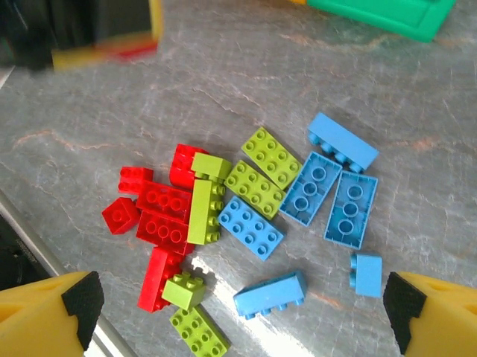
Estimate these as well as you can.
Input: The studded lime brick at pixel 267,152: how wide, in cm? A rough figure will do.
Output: 3 centimeters or so.
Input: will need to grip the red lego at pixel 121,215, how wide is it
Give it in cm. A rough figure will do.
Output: Close to 4 centimeters.
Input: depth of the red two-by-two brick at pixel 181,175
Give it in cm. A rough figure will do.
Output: About 31 centimeters.
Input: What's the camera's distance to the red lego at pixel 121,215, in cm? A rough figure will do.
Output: Somewhere near 33 centimeters.
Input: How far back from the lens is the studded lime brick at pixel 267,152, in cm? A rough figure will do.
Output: Roughly 30 centimeters.
